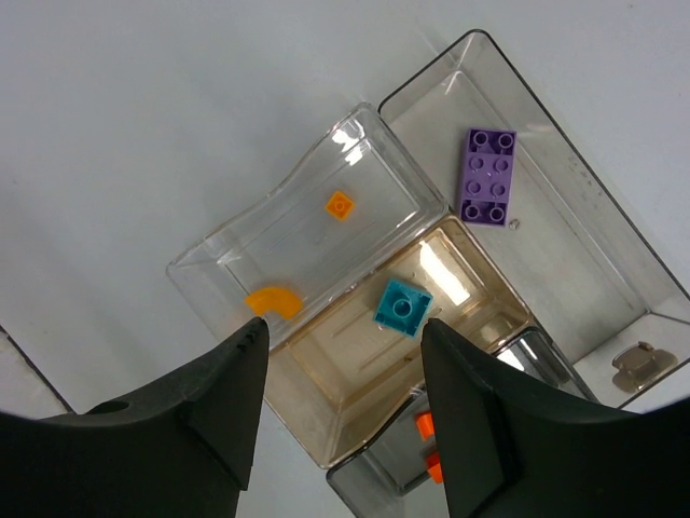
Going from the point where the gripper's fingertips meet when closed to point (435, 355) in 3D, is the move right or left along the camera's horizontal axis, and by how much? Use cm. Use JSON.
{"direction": "right", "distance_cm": 2.7}

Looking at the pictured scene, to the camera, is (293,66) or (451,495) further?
(293,66)

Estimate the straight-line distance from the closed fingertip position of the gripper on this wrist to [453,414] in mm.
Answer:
53

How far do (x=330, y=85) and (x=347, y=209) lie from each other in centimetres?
9.0

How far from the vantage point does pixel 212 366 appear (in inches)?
3.88

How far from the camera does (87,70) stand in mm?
315

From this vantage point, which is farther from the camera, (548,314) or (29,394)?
(29,394)

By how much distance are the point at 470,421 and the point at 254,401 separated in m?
0.064

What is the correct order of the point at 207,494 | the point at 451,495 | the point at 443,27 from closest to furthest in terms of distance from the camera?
the point at 207,494 → the point at 451,495 → the point at 443,27

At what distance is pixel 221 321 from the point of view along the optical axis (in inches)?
12.77

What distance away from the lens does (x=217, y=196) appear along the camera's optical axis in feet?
1.038

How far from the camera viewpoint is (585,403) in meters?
0.076

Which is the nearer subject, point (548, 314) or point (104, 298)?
point (548, 314)

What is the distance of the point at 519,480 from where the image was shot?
6.6 centimetres

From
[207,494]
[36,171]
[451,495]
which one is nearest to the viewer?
[207,494]

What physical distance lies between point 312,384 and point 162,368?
0.120m

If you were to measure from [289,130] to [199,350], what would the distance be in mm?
181

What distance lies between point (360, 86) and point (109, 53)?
0.623 ft

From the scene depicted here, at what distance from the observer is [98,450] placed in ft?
0.157

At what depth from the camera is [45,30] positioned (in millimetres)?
315

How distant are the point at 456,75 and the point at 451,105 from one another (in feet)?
0.069

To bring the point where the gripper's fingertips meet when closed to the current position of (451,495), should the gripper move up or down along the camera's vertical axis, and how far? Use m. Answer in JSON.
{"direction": "down", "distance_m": 0.037}

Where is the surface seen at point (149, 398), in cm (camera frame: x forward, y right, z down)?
(7.9, -3.8, 2.6)

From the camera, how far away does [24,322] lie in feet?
1.107

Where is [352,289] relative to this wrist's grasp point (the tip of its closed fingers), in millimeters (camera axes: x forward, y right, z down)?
(122, 3, -6)

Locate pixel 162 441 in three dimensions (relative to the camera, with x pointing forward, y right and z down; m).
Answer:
(0.064, -0.028, 0.027)

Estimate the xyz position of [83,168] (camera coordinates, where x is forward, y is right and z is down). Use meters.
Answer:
(0.322, -0.205, -0.071)
